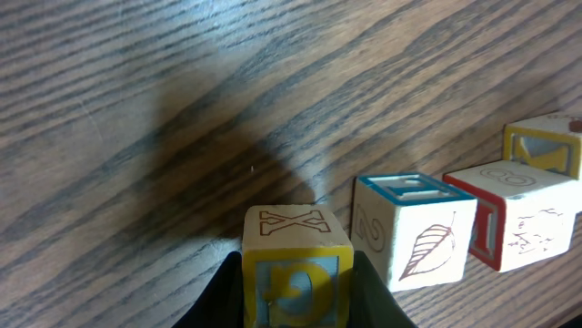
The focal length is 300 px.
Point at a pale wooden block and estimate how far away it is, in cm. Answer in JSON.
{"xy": [297, 251], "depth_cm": 8.0}
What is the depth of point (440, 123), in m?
0.117
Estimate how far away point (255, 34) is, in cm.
9.3
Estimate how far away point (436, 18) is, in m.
0.105
